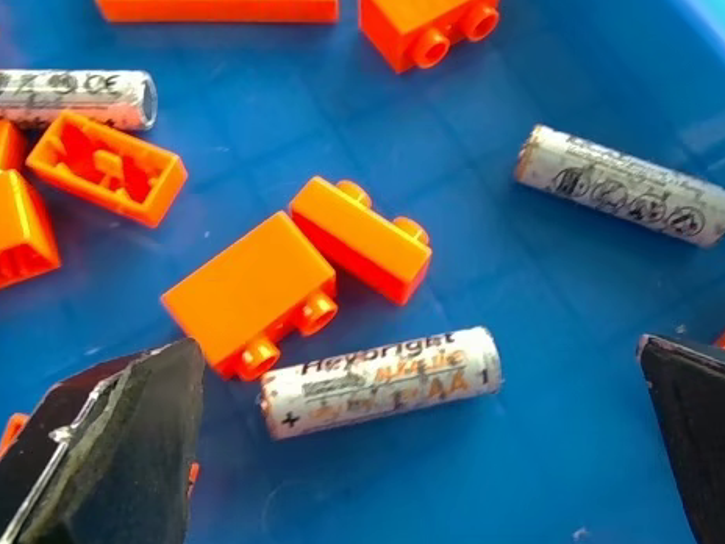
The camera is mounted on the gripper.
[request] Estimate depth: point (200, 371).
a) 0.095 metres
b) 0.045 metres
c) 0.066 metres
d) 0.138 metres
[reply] a
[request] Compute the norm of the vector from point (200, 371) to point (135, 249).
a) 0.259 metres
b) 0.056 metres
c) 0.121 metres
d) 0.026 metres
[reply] b
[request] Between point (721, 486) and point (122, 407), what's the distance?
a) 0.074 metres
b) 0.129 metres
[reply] a
